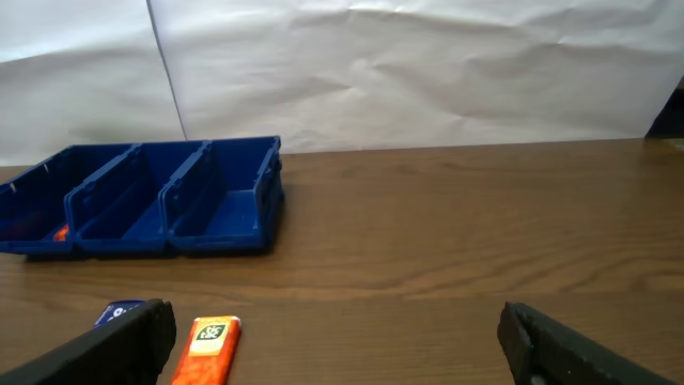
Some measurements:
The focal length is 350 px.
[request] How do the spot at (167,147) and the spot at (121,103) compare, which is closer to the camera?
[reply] the spot at (167,147)
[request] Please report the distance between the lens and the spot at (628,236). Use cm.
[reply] 37.7 cm
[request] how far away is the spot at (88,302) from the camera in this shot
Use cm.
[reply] 33.4 cm
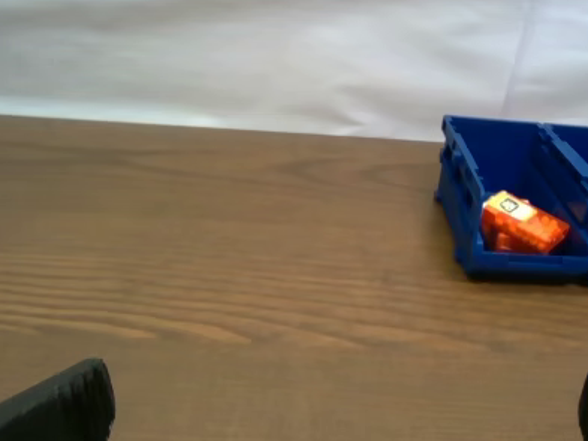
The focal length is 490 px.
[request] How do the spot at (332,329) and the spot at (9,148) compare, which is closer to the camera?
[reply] the spot at (332,329)
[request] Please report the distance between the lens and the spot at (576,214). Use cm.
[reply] 36.4 cm
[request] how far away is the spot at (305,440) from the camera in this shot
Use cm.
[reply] 26.5 cm
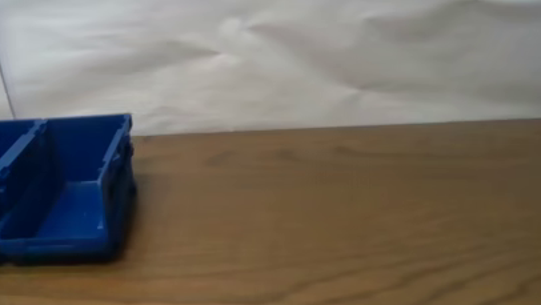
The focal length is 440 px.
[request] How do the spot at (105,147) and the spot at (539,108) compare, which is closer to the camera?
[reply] the spot at (105,147)
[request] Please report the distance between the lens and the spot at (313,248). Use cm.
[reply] 38.6 cm
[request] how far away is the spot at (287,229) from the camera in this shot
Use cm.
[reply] 40.9 cm
